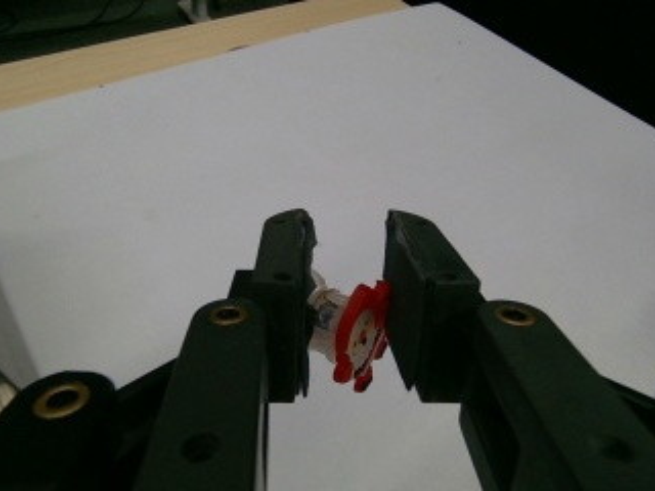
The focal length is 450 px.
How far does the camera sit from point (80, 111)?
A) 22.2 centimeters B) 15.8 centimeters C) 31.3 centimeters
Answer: C
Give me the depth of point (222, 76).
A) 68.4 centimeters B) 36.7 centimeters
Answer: B
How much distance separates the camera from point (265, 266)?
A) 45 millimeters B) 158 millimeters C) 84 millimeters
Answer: C
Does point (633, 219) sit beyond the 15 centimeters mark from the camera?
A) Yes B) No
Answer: A
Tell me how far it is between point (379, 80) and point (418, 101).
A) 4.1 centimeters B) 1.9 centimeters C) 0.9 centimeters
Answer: A
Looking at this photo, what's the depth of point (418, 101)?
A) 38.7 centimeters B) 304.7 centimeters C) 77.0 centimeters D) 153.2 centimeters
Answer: A
